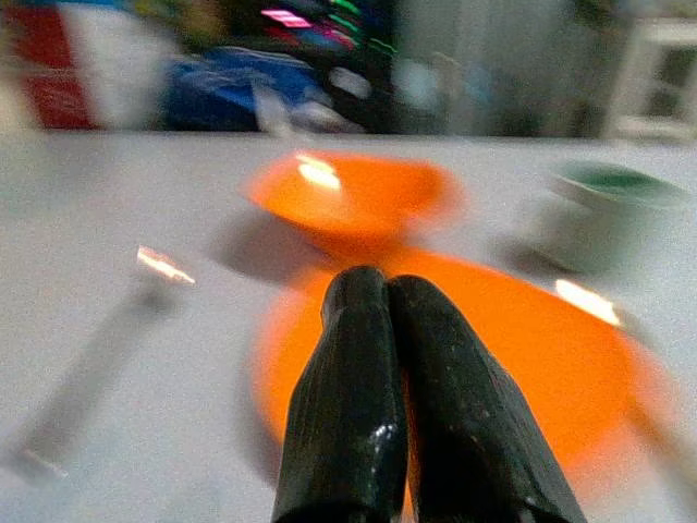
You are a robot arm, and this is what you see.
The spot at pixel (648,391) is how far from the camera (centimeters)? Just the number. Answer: 24.6
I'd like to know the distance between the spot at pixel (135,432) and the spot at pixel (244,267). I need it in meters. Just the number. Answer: 0.168
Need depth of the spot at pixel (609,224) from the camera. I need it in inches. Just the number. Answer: 13.6
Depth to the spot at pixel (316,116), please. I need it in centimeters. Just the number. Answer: 90.8
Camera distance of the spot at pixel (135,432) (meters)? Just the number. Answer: 0.232
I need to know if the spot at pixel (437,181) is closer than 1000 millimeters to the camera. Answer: Yes.
